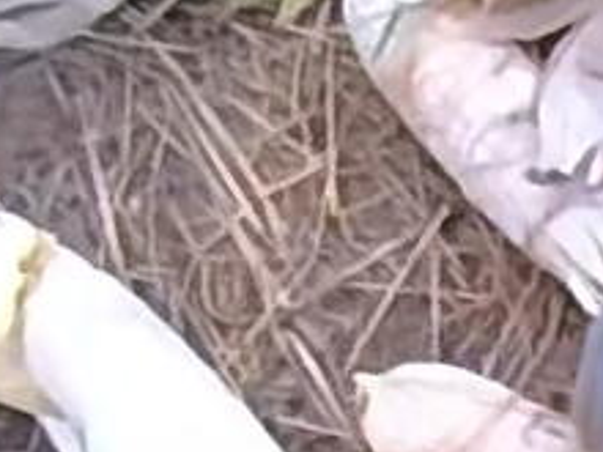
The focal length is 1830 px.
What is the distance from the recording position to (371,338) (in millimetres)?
817

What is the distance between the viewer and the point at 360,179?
0.856 meters

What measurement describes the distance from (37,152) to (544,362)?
28.9 cm

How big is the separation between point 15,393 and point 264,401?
10.6 cm

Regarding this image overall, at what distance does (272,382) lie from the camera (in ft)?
2.652

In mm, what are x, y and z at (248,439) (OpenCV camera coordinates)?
(-21, 87, 758)

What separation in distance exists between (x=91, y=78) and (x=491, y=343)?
0.261 m

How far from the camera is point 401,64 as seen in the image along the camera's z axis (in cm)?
82.6

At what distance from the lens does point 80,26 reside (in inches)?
37.56

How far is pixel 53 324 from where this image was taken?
0.801m

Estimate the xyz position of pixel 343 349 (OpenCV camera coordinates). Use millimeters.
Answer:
(19, 55, 817)

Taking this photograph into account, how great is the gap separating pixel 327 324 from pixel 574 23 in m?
0.178

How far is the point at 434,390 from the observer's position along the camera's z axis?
0.759m

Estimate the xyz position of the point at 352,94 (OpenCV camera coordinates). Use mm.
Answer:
(24, -64, 885)

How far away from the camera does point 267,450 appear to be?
757 millimetres

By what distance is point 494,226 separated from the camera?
82.6 centimetres

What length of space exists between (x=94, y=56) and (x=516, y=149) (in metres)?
0.254

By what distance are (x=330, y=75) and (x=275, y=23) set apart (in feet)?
0.139
